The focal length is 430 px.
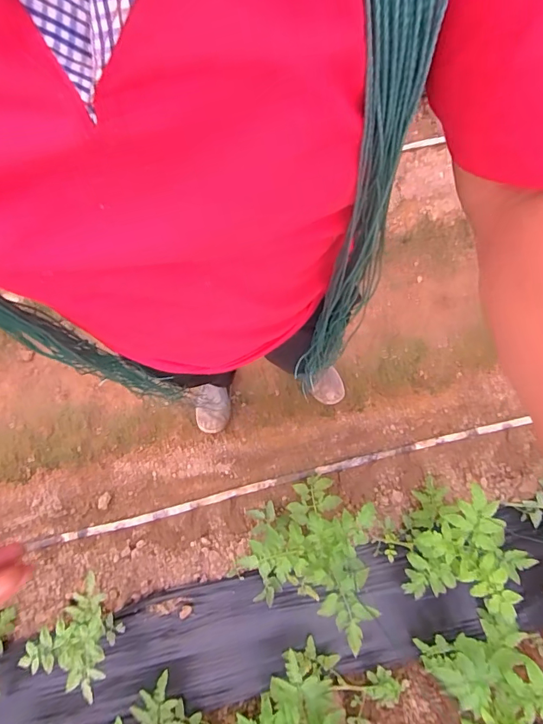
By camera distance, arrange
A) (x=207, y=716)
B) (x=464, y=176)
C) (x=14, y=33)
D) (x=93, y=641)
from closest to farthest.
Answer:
1. (x=14, y=33)
2. (x=464, y=176)
3. (x=93, y=641)
4. (x=207, y=716)

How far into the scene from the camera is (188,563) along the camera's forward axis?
3.823ft

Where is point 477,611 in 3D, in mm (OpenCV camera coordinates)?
(564, 684, 1183)

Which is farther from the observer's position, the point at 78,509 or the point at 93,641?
the point at 78,509

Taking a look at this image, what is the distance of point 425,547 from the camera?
3.436ft

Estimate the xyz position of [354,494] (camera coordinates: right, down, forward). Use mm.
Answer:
(230, 366, 1191)

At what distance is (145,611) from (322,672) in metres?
0.483

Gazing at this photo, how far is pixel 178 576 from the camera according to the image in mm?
1164

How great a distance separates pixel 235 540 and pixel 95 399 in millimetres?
585

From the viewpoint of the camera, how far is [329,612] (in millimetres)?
927

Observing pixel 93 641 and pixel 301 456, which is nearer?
pixel 93 641

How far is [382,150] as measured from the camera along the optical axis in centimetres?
20.1

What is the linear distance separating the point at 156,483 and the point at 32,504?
322mm

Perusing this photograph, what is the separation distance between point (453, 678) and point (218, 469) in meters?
0.703

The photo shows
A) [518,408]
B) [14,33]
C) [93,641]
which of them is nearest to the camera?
[14,33]

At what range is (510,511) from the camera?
1253mm

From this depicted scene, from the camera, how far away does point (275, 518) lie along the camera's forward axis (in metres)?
1.147

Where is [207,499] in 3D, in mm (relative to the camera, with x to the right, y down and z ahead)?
(-171, 368, 1150)

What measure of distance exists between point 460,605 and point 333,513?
1.572 ft

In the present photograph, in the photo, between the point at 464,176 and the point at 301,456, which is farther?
the point at 301,456

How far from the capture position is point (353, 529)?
918 millimetres

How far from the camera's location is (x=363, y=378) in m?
1.323

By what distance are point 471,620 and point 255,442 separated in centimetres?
76.3
